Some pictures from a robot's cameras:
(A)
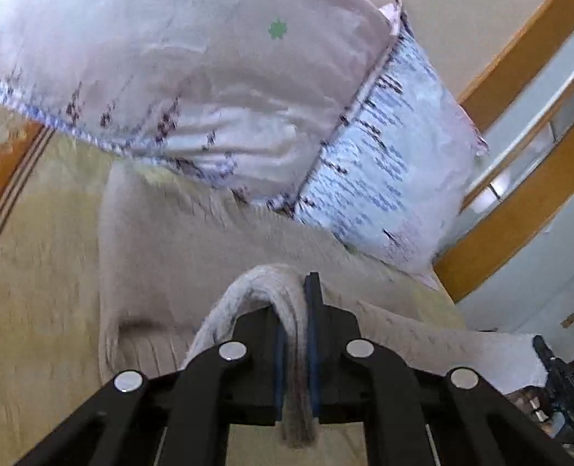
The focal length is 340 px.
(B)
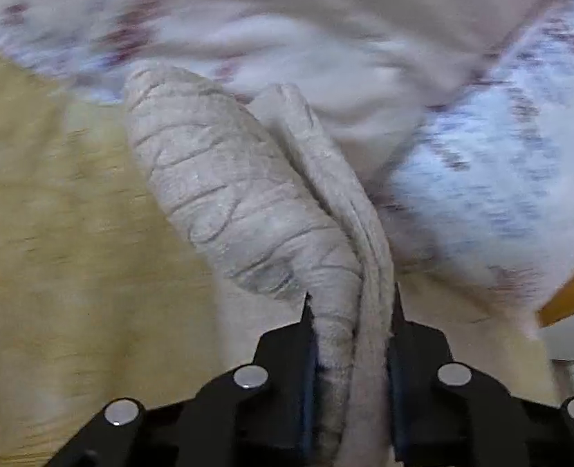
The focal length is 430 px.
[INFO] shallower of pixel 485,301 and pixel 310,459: Pixel 310,459.
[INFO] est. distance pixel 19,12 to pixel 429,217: 344mm.
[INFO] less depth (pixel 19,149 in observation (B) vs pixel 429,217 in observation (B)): Pixel 19,149 in observation (B).
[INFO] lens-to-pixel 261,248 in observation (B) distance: 120mm.
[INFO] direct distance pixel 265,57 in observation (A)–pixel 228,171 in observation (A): 144mm.
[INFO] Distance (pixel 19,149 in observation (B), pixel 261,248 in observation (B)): 158mm.
